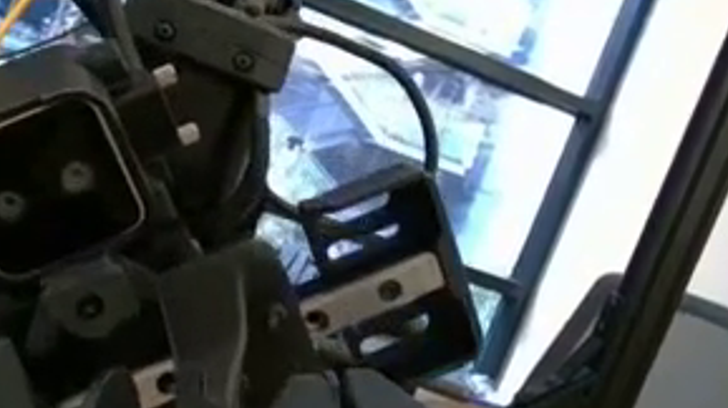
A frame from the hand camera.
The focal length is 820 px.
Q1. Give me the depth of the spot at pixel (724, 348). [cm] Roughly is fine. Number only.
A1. 138

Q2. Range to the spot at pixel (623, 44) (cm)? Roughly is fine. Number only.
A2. 362

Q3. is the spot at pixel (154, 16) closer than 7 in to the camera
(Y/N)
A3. N.

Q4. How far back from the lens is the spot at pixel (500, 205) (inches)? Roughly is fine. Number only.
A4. 143

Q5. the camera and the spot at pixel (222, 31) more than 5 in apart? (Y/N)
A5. Y.

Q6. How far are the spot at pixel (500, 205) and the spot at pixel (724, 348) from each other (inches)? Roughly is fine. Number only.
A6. 89

